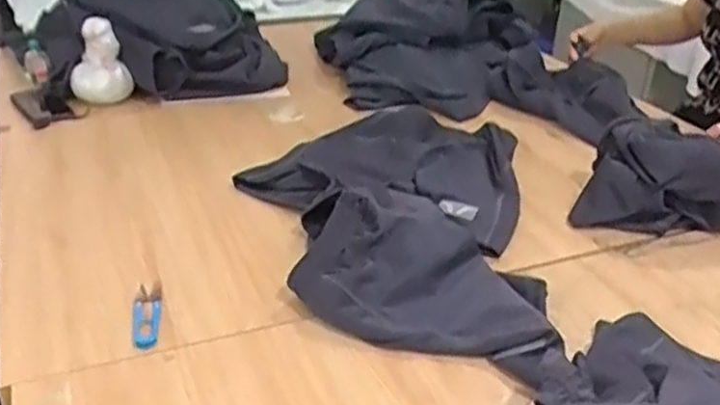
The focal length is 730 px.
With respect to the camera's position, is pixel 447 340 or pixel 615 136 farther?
pixel 615 136

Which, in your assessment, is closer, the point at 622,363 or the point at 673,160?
the point at 622,363

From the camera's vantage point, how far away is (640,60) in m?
2.28

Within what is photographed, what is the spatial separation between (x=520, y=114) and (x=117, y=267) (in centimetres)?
76.3

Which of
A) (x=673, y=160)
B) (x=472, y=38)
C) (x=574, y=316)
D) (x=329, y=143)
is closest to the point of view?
(x=574, y=316)

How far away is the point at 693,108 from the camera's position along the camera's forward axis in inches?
55.91

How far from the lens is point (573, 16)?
2.62 metres

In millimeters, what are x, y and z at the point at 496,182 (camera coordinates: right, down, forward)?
(200, -29, 1074)

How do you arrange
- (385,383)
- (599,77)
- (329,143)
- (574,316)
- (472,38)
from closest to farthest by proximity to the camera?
1. (385,383)
2. (574,316)
3. (329,143)
4. (599,77)
5. (472,38)

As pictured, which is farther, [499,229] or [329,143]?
[329,143]

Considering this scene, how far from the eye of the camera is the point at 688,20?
57.27 inches

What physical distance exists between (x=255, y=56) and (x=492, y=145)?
0.48 meters

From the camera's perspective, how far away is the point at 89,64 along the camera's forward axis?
1.27 metres

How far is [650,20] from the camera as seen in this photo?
1440mm

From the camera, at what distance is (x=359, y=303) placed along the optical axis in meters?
0.80

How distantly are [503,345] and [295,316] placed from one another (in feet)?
0.76

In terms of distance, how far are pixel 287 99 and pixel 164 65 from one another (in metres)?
0.23

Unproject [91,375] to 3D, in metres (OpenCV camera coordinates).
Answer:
(-0.267, 0.172, 0.723)

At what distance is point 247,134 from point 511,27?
23.36 inches

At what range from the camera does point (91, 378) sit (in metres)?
0.72

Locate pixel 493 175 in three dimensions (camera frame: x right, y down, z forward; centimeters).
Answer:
(19.8, -3.9, 108.7)

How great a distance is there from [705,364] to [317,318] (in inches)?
15.81

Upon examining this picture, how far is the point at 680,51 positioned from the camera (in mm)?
2154
